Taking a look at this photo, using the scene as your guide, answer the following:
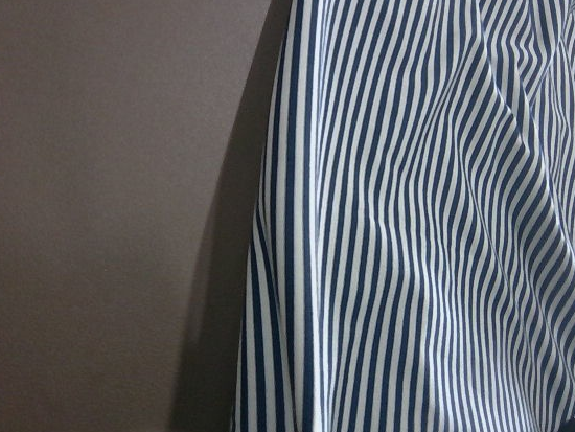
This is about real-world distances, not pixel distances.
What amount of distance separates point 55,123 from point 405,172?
147 mm

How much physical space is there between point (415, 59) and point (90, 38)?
0.484 feet

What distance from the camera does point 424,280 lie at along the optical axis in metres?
0.216

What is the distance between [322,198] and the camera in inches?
7.93

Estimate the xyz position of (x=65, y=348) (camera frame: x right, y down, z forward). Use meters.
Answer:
(-0.068, 0.040, 0.147)

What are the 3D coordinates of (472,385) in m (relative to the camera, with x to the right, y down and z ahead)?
(0.086, 0.079, 0.232)

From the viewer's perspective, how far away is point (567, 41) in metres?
0.313

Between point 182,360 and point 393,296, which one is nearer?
point 182,360

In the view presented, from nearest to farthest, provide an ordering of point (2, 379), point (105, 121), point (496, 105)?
point (2, 379), point (105, 121), point (496, 105)

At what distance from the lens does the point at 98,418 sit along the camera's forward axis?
15.0 centimetres

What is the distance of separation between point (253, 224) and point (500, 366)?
0.510 feet

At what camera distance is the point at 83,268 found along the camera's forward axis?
15.2cm

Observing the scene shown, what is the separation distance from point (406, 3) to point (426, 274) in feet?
0.421

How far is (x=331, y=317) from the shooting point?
19.9 centimetres

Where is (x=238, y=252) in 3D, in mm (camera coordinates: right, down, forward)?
(-18, 14, 182)

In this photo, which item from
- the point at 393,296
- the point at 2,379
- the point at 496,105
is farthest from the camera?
the point at 496,105

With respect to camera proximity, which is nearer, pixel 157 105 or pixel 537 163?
pixel 157 105

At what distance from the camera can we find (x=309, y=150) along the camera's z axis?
0.176 m

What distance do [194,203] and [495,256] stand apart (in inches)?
6.34

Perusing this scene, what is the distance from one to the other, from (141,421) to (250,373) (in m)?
0.038

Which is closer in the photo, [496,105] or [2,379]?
[2,379]

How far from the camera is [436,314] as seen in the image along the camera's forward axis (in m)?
0.220

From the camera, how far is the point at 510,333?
10.09 inches
